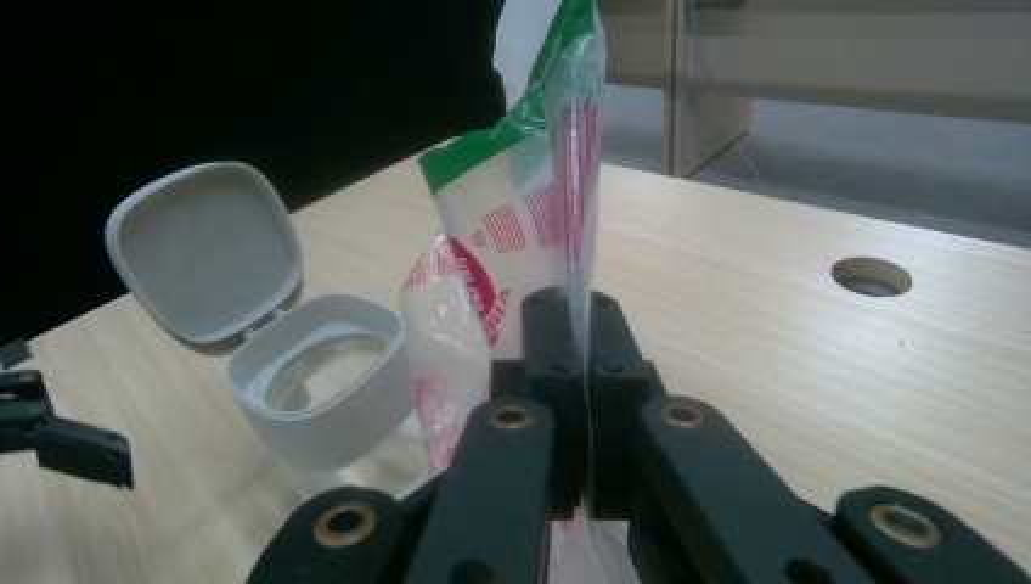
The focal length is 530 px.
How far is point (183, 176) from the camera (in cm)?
22.2
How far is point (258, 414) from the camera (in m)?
0.21
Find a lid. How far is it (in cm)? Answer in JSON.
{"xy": [203, 237], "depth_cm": 23.4}
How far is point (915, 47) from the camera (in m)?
1.26
